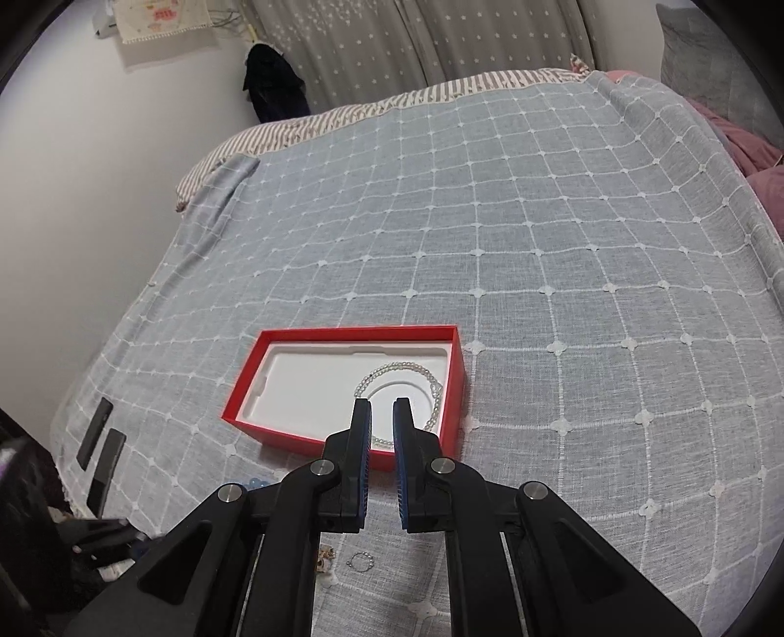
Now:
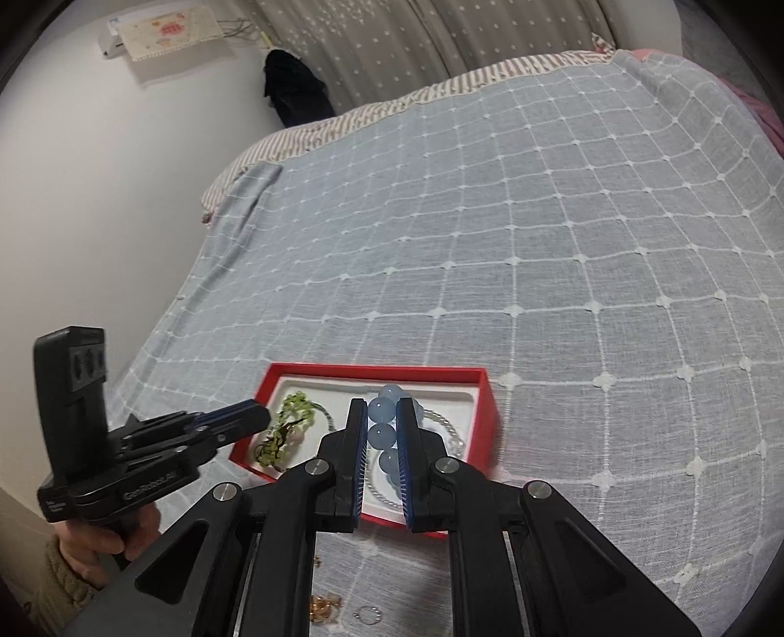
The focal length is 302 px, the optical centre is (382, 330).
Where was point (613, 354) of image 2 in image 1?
[564, 327]
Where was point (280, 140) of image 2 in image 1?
[259, 134]
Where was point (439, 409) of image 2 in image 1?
[418, 362]
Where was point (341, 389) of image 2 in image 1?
[327, 352]
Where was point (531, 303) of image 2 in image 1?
[492, 286]
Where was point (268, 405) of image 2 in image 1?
[258, 371]
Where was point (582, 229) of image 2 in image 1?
[540, 228]
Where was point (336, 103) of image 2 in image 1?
[312, 101]
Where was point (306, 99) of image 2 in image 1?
[283, 95]
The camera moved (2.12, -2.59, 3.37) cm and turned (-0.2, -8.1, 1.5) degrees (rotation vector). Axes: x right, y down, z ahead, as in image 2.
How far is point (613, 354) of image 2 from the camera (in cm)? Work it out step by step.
Match in image 1: (564, 327)
Lens distortion: too large to triangulate
Depth by eye ≈ 17.3 cm
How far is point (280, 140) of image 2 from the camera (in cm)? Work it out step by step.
Match in image 1: (259, 134)
Lens distortion: too large to triangulate
Depth by eye ≈ 84.2 cm
